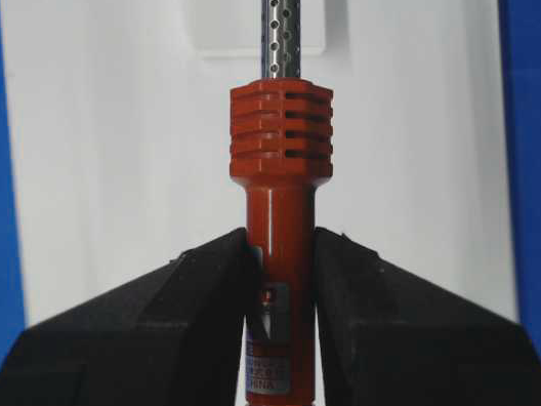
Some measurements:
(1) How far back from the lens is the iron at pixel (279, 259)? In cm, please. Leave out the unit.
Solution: 14.9
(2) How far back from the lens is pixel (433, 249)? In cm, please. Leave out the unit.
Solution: 31.2
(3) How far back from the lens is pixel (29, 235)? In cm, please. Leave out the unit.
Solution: 29.4
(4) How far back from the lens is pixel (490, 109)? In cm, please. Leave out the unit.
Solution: 31.5
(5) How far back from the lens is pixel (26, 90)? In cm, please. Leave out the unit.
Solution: 29.4
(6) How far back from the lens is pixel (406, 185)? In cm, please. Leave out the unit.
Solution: 31.1
